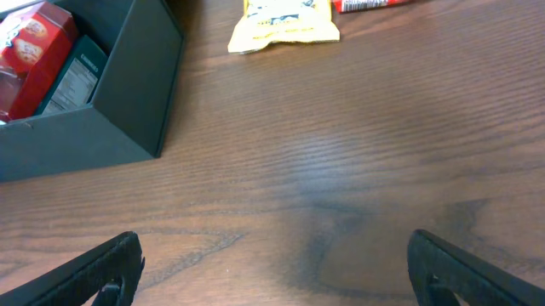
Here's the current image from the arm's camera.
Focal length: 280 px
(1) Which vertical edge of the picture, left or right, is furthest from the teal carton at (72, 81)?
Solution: Right
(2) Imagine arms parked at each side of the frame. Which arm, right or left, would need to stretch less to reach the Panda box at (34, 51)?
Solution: Left
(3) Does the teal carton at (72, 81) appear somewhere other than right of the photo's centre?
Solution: Yes
